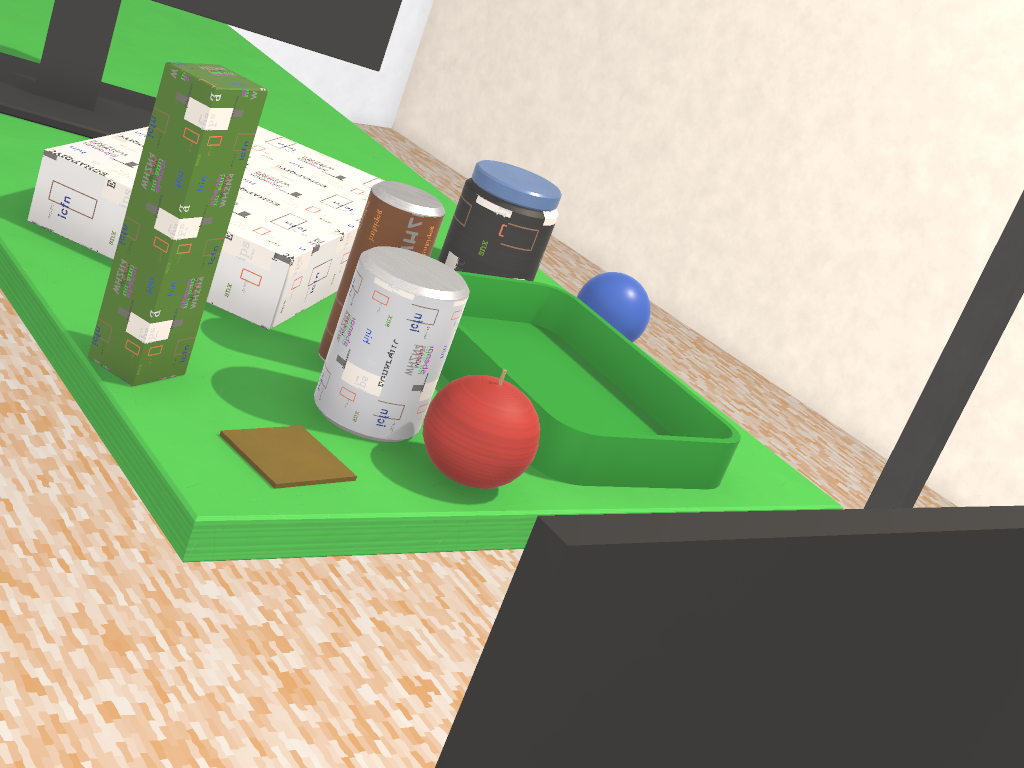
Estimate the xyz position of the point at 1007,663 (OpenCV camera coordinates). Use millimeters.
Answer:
(271, 153, 788)

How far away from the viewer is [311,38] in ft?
4.504

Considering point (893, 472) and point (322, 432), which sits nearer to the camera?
point (322, 432)

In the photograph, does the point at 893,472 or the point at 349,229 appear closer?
the point at 349,229

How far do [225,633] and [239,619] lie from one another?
0.049 meters

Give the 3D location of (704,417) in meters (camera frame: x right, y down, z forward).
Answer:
(0.146, 0.025, 1.096)

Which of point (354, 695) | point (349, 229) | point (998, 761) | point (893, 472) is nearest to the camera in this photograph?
point (998, 761)

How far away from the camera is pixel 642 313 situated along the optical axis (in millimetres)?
1238

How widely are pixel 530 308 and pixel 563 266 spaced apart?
3.308 meters

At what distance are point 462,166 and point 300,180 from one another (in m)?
3.974

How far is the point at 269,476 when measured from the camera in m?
0.836

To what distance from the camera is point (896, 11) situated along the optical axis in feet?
12.785

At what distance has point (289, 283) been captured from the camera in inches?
40.87

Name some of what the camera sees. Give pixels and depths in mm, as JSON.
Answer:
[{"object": "ball", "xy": [618, 302], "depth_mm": 1227}, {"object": "jar", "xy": [501, 222], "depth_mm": 1255}]

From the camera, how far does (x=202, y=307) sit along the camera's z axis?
0.906 metres

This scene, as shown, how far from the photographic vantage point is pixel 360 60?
4.563 ft

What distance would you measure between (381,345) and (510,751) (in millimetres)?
385

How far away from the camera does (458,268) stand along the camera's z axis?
1.280 meters
